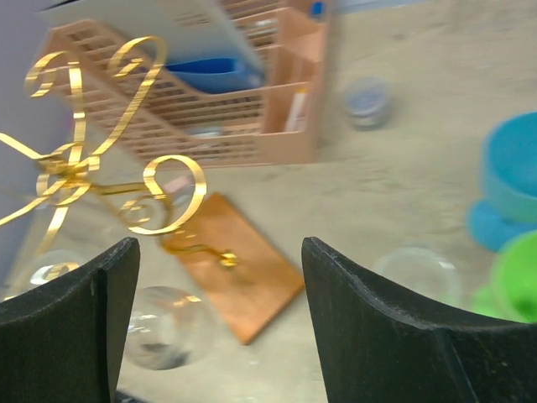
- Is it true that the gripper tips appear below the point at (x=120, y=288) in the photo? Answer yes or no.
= No
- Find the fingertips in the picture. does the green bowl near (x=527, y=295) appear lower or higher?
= Lower
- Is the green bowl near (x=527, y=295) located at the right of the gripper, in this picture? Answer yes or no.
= Yes
